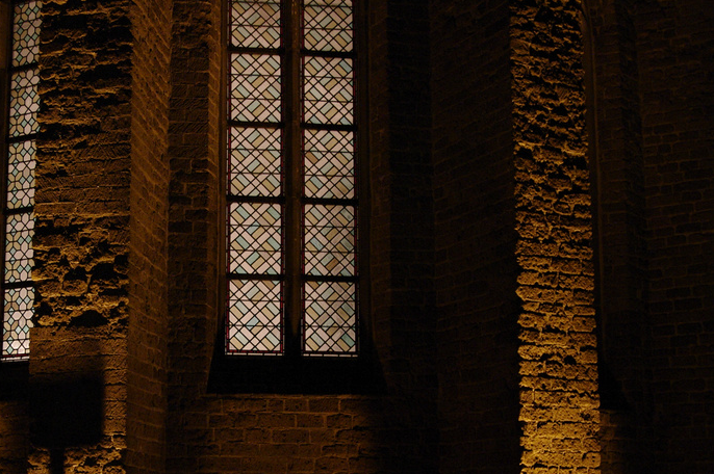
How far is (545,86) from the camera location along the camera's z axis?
27.6ft

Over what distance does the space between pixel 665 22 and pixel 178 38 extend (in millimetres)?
4957

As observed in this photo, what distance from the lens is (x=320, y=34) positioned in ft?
30.0

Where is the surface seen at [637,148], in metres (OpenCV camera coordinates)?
(2.62, -0.81, 10.50)

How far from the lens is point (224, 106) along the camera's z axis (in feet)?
28.6

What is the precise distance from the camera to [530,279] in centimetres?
788

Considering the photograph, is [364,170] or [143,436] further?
[364,170]

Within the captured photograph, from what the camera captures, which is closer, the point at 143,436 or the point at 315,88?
the point at 143,436

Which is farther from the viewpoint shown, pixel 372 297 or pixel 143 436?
pixel 372 297

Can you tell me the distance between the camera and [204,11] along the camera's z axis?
28.2 ft

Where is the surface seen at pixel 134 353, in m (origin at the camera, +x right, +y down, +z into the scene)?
(-1.56, 0.82, 7.17)

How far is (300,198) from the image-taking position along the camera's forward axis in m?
8.67

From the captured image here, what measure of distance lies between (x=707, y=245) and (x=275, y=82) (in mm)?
4313

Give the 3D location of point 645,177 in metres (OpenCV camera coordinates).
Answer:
(2.72, -0.54, 10.52)

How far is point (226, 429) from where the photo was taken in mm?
7834

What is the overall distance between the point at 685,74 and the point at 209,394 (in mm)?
5735

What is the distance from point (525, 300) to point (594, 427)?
1.10 m

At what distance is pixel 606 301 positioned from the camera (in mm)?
9863

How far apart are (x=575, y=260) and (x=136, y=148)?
3.37m

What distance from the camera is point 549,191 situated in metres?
8.17

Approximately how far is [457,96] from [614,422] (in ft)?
10.4
